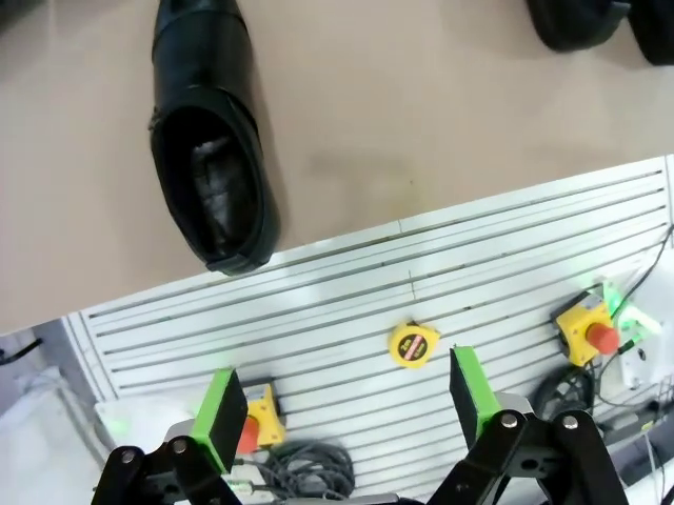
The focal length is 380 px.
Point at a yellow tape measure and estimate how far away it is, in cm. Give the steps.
Position in the image: (413, 343)
Edge pixels: (401, 367), (420, 324)
Size in the image = sqrt((420 - 401)^2 + (367 - 324)^2) = 47 px
Actual size ≈ 6.3 cm
Depth = focal length * actual size / size in the image = 380 * 6.3 / 47 = 50.9 cm
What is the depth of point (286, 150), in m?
0.315
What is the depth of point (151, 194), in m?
0.317
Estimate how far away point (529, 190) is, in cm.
46.7
